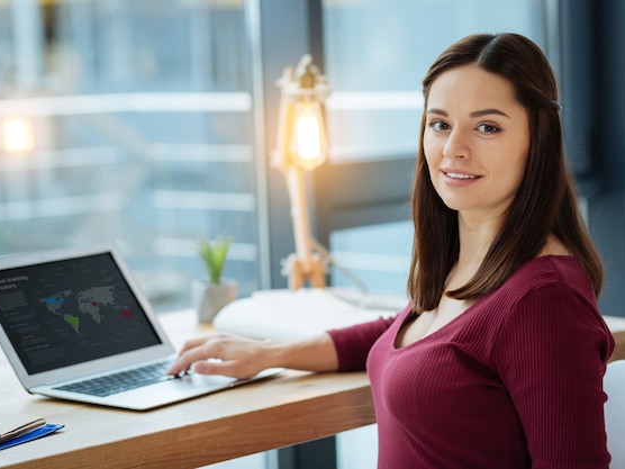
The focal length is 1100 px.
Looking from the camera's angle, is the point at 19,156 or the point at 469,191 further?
the point at 19,156

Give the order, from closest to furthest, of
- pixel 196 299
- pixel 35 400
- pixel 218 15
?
pixel 35 400, pixel 196 299, pixel 218 15

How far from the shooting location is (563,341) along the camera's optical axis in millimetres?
1304

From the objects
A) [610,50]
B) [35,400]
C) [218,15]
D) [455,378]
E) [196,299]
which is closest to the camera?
[455,378]

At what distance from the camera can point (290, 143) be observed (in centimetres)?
246

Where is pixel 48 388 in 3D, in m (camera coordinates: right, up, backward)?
(-0.43, -0.25, -1.78)

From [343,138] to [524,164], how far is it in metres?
1.51

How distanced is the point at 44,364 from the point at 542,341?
0.89 metres

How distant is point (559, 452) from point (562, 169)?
40 centimetres

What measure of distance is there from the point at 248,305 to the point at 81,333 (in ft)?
1.41

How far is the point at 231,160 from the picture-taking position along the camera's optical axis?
2938 mm

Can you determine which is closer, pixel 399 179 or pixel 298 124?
pixel 298 124

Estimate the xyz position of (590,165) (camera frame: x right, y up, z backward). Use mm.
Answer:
(913, 225, -3590)

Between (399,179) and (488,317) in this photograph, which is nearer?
(488,317)

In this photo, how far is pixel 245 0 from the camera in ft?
9.45

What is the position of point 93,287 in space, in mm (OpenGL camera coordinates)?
(-393, -95, -1970)

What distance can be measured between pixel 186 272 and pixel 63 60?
664mm

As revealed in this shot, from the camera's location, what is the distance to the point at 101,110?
8.75 ft

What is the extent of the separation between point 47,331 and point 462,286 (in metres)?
0.73

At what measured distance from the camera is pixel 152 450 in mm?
1537

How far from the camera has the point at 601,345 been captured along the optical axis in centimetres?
134

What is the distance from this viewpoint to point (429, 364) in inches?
56.6

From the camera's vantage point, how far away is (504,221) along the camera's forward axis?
5.01 feet
